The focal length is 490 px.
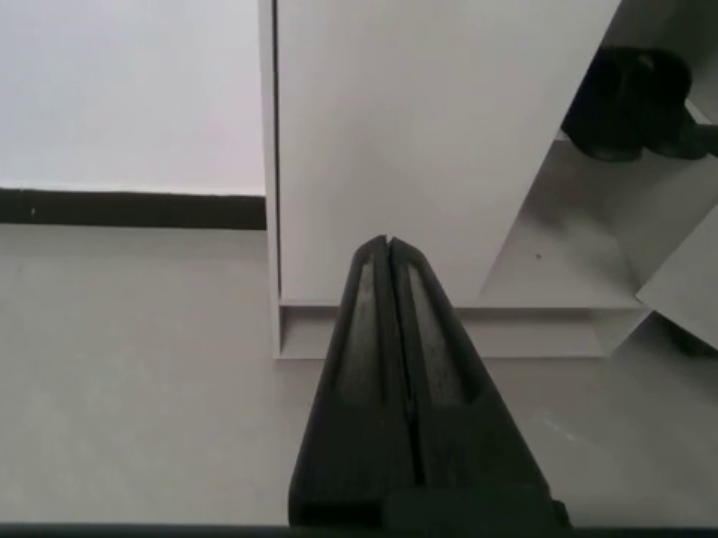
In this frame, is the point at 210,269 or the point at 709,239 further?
the point at 210,269

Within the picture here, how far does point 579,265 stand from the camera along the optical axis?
0.554 m

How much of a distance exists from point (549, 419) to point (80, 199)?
630mm

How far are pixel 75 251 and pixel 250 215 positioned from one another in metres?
0.225

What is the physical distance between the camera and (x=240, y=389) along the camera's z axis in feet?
1.763

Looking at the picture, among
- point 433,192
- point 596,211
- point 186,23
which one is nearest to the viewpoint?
point 433,192

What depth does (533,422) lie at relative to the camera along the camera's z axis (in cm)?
56.3

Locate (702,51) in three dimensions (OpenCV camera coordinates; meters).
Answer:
(0.319, -0.202, 0.462)

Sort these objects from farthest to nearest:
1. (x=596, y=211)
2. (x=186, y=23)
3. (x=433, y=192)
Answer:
(x=596, y=211), (x=186, y=23), (x=433, y=192)

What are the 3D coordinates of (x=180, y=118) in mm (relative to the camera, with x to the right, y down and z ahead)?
(-204, -172, 555)

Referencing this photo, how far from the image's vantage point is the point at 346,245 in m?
0.419

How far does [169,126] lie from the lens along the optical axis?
22.04 inches

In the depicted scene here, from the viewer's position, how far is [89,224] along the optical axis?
63.7cm

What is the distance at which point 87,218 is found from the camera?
24.87 inches

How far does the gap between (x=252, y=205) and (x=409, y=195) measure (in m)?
0.318

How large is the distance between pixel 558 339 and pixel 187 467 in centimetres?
45.9

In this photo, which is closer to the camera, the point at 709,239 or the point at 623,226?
the point at 709,239

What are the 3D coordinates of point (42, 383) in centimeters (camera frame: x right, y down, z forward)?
(-33.9, 12.2, 51.4)

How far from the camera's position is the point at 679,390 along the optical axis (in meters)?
0.613

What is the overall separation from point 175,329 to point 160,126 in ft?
0.773

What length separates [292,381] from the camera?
0.551 meters

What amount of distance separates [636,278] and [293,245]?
380 mm
